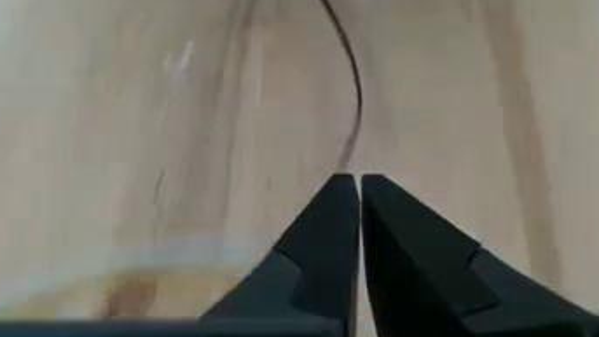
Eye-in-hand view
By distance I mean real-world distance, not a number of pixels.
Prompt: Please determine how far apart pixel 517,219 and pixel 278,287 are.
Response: about 14.2 cm

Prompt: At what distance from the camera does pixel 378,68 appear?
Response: about 22.1 cm

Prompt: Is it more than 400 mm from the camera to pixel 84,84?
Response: no

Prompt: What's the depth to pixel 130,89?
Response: about 21.9 cm

